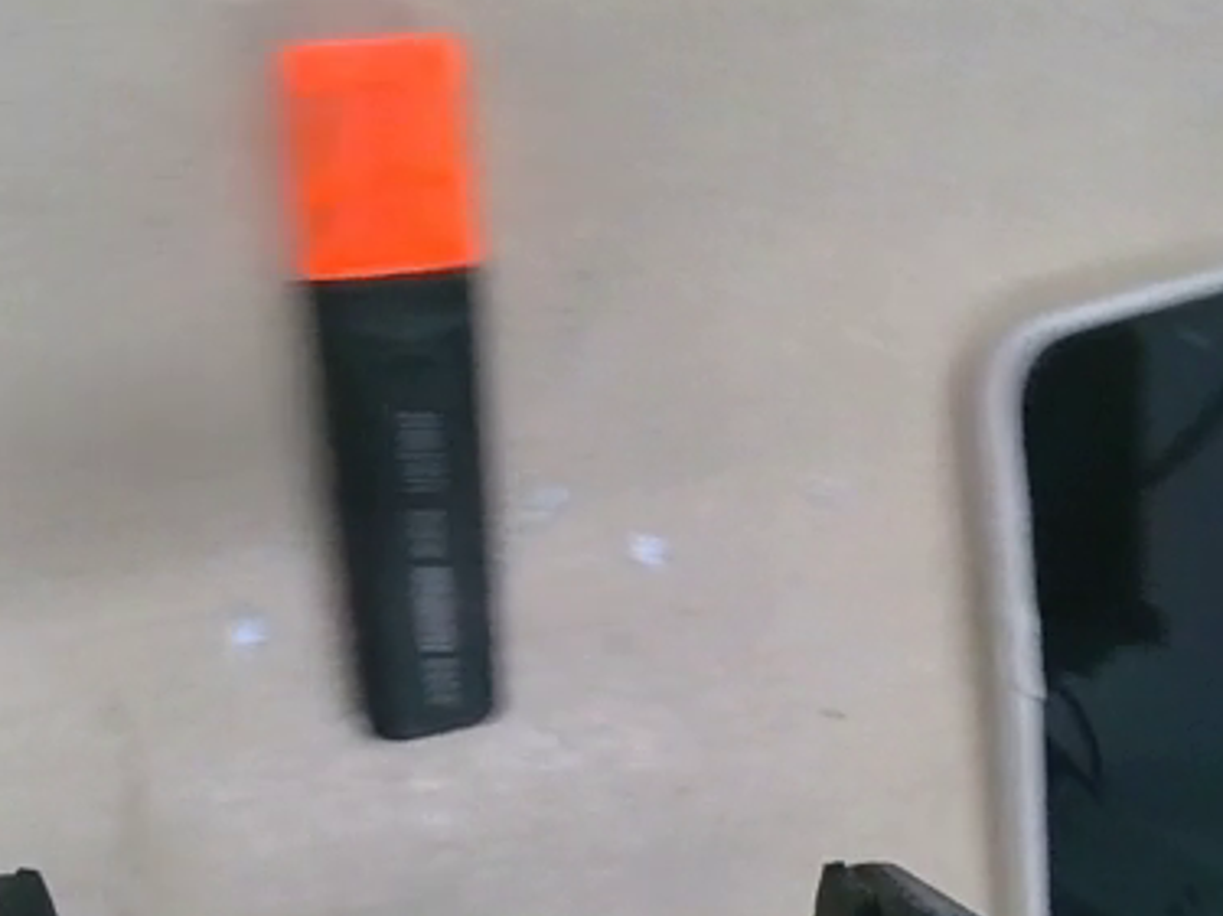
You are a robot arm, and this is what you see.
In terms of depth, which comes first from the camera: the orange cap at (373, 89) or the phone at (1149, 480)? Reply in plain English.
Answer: Should be the orange cap.
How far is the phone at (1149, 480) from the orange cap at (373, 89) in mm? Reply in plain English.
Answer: Roughly 162 mm.
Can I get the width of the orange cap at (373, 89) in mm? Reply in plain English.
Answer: About 25 mm.
